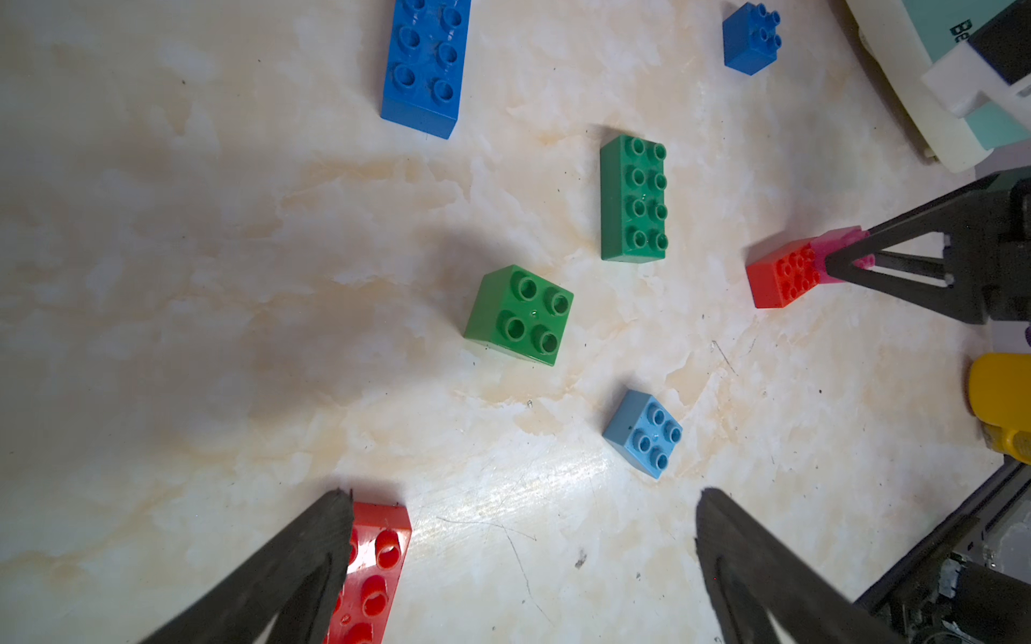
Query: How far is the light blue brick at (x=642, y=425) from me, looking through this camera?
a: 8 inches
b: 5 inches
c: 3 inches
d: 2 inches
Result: a
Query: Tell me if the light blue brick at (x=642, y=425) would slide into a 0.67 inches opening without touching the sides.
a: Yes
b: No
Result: b
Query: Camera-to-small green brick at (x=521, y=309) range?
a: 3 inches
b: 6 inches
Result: b
